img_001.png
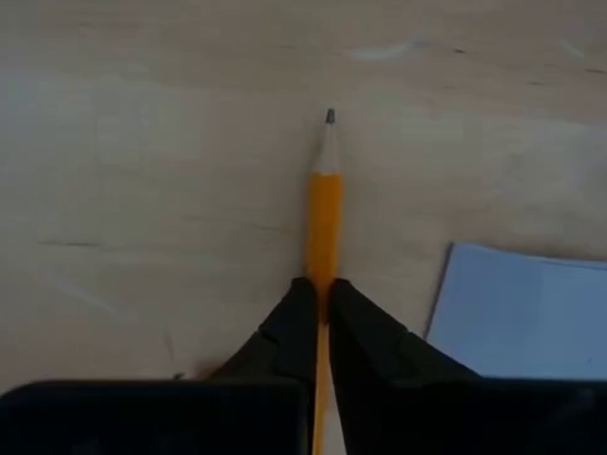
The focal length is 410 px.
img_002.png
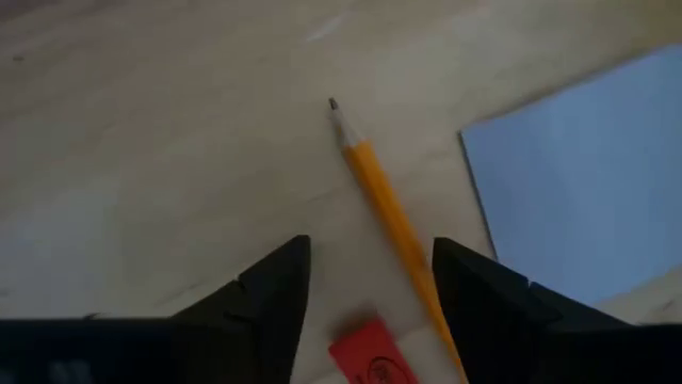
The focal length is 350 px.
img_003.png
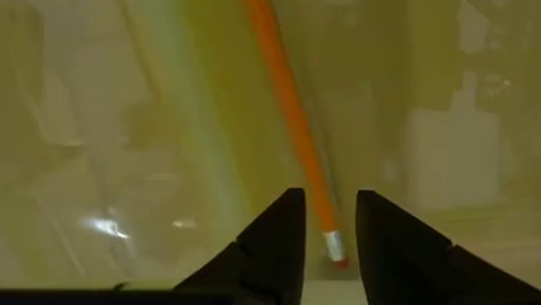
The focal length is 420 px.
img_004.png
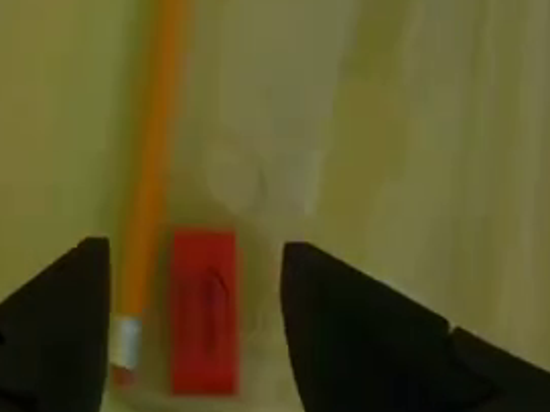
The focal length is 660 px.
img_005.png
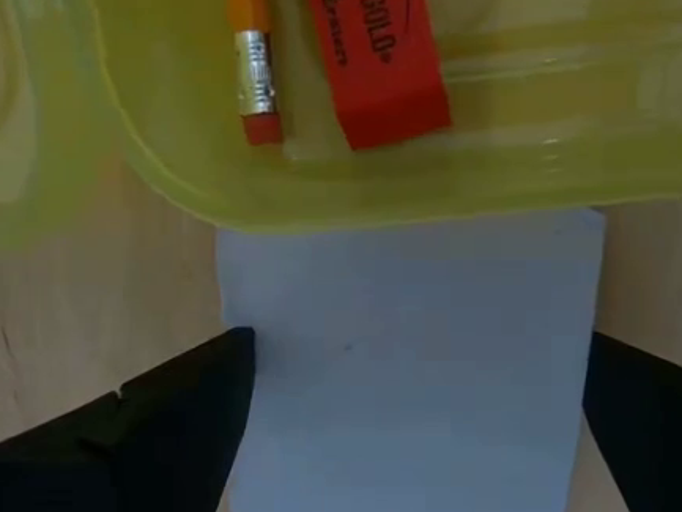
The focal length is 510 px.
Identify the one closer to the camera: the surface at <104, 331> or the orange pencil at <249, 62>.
orange pencil at <249, 62>
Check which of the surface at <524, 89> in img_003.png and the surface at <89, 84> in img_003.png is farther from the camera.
surface at <89, 84> in img_003.png
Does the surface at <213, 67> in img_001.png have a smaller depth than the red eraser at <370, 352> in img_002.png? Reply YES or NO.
YES
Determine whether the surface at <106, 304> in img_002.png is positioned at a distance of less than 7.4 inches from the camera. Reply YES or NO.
YES
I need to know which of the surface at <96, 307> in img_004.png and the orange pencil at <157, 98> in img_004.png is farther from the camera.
orange pencil at <157, 98> in img_004.png
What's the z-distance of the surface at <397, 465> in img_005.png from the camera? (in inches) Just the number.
4.4
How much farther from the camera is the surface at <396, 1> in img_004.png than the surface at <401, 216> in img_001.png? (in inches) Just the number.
4.6
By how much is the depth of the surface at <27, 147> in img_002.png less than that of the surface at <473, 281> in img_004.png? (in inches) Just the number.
5.3
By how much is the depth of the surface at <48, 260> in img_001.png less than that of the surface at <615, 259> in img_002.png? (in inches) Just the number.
1.1
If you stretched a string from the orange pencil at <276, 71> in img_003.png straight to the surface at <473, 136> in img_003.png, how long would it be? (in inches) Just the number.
3.0
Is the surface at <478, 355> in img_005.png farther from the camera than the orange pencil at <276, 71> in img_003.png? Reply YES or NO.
NO
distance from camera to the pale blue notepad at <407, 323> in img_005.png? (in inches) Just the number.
4.1
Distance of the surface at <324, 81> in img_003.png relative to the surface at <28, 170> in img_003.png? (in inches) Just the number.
5.4
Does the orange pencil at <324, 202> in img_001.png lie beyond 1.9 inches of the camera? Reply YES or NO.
YES
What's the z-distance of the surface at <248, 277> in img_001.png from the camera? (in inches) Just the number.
4.3
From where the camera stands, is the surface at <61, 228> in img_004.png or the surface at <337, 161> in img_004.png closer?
surface at <61, 228> in img_004.png
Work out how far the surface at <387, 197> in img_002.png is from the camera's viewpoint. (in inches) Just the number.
4.3
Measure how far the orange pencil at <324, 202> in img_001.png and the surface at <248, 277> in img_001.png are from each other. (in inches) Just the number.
1.1
